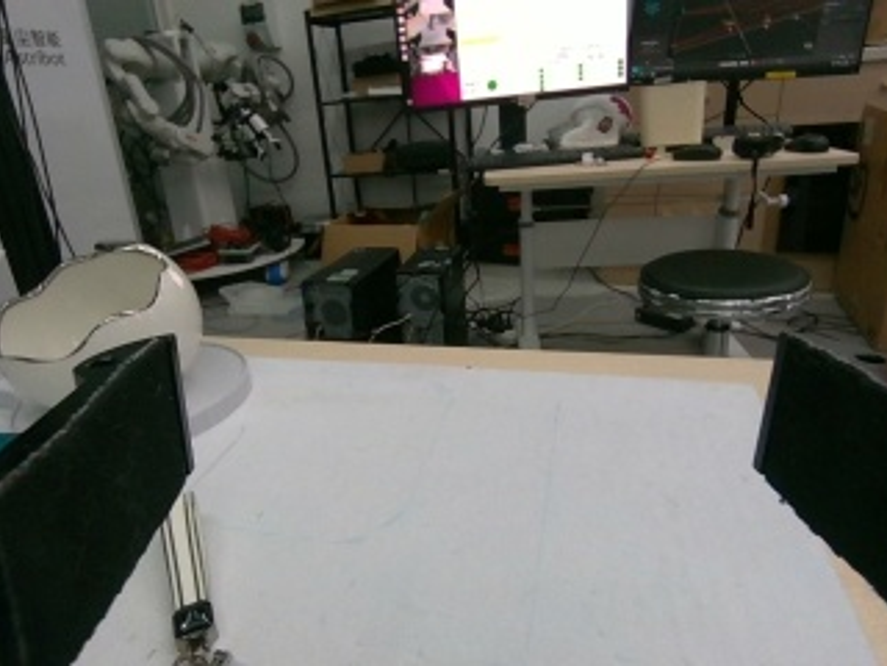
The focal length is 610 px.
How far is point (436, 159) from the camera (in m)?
2.980
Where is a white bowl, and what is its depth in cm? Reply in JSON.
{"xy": [51, 326], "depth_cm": 44.1}
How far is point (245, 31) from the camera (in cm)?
308.4
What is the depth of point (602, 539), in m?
0.282
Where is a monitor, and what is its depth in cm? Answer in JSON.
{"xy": [492, 51], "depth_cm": 159.8}
